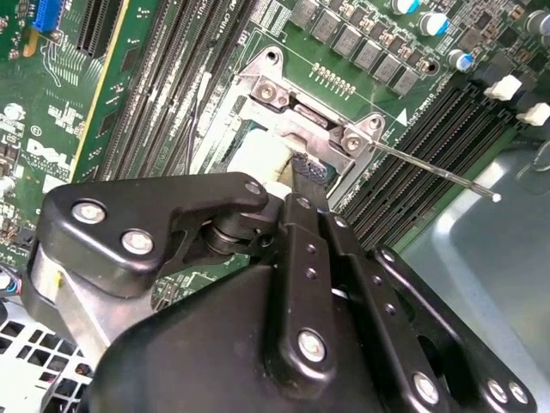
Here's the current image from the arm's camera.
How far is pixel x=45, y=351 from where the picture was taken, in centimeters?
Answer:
Around 24.3 cm.
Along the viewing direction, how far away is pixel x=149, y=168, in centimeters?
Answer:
That's 17.1 cm.
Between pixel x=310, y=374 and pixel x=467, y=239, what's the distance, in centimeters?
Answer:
Looks like 14.1 cm.
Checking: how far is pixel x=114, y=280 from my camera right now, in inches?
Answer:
I'd estimate 2.6 in.
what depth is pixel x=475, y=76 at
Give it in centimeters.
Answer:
Approximately 13.5 cm.
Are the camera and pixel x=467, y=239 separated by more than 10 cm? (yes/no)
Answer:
Yes
